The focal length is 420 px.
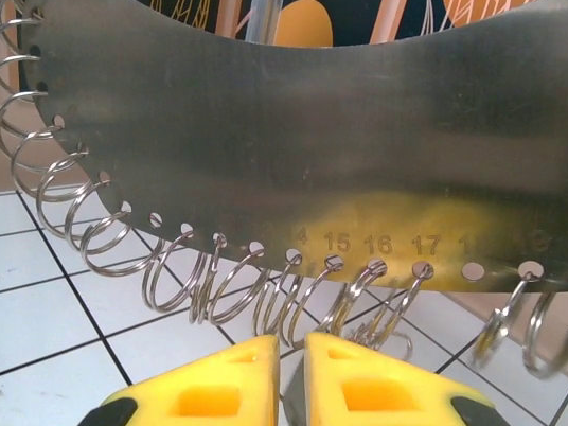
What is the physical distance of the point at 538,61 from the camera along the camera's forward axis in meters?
0.068

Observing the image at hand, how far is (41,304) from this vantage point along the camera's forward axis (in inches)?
15.54

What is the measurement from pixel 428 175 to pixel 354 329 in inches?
16.09

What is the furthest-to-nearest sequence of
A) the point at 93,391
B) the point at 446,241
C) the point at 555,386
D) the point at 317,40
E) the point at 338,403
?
1. the point at 317,40
2. the point at 555,386
3. the point at 93,391
4. the point at 446,241
5. the point at 338,403

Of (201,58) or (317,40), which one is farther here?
(317,40)

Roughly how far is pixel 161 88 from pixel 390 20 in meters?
0.600

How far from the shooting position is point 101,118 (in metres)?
0.103

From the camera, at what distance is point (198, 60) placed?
0.089 meters

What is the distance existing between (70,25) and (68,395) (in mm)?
311

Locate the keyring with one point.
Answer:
(334, 263)

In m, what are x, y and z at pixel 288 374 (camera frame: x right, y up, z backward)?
(0.004, -0.148, -0.388)

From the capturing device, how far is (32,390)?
31.8 cm

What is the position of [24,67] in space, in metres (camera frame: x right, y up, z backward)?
(-0.067, 0.038, -0.106)

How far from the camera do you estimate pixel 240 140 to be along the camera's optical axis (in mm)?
92

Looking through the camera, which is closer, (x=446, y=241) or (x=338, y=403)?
(x=338, y=403)

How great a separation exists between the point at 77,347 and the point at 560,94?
39.4 centimetres

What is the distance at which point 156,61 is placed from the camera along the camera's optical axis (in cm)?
9.3

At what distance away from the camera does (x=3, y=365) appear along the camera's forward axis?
33.2 cm
